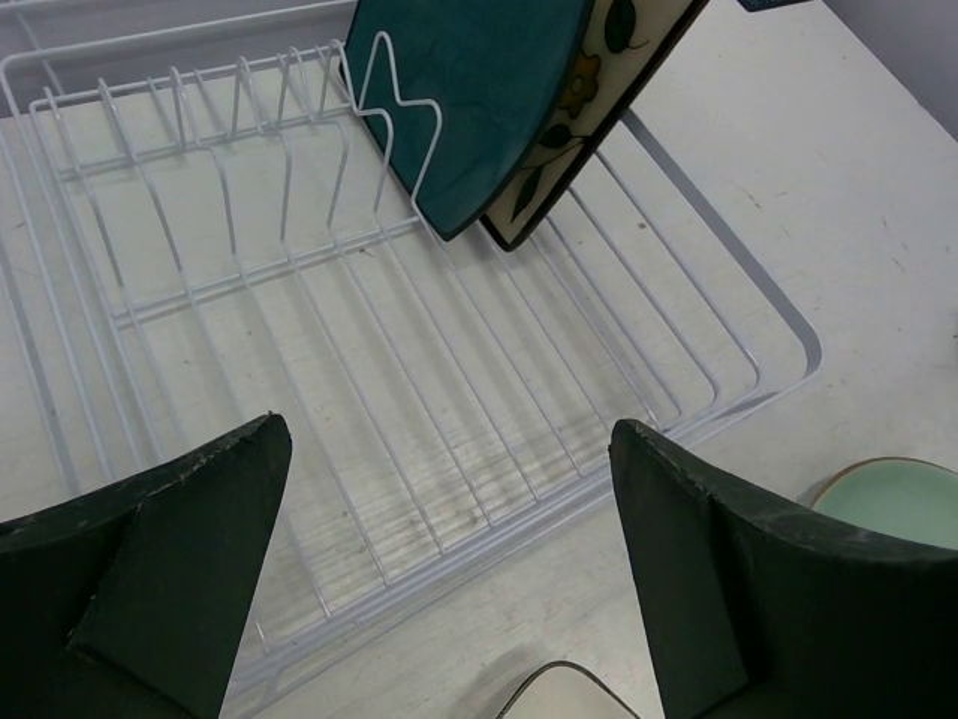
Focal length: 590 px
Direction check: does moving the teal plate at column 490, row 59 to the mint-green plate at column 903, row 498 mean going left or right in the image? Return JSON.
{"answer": "right"}

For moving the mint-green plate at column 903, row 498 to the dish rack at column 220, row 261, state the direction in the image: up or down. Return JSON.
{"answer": "up"}

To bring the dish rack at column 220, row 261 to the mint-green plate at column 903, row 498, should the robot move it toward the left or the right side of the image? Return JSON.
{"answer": "right"}

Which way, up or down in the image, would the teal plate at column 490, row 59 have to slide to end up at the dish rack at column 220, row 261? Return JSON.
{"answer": "down"}

